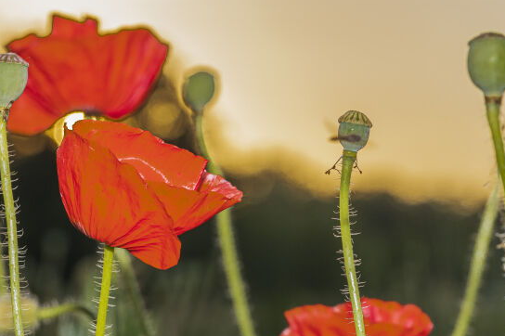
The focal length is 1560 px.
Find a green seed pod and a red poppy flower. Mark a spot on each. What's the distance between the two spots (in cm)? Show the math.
Green seed pod: at (492, 62), depth ~ 41.2 cm
Red poppy flower: at (135, 188), depth ~ 42.1 cm
Difference in the image plane ~ 10.1 cm
Depth difference = 42.1 - 41.2 = 0.9 cm
Total distance = sqrt(difference in the image plane**2 + depth difference**2) = sqrt(10.1**2 + 0.9**2) = 10.1 cm
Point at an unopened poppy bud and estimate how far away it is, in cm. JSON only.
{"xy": [1, 316], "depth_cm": 53.5}
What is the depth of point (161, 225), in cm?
42.8
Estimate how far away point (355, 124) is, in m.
0.410
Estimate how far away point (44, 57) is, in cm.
53.8
